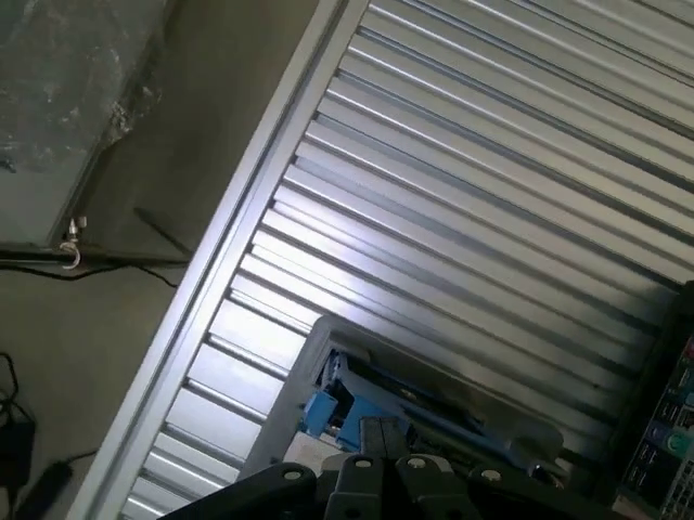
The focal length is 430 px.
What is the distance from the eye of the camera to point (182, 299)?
342 mm

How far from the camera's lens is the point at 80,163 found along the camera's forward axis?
3.495 feet

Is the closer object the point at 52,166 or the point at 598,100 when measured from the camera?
the point at 598,100

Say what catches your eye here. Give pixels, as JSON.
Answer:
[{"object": "disk", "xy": [402, 403]}]

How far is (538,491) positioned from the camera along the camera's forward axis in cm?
9.0

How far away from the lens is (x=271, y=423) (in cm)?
33.0

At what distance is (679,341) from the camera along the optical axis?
1.038ft

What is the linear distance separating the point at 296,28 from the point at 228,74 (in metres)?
0.234

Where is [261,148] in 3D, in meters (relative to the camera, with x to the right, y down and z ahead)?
(-0.068, -0.094, 0.345)

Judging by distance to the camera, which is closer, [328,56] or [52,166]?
[328,56]

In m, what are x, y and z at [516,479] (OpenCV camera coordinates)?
(0.038, 0.048, 0.094)

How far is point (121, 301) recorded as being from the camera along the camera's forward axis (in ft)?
3.918

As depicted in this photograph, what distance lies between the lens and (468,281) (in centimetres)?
33.9

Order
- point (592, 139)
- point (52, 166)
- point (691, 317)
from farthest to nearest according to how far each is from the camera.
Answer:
point (52, 166) → point (592, 139) → point (691, 317)

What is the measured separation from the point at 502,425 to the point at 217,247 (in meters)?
0.266

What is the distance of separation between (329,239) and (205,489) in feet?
0.725

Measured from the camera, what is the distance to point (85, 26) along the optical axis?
37.56 inches

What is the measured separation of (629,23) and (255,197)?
1.113 ft
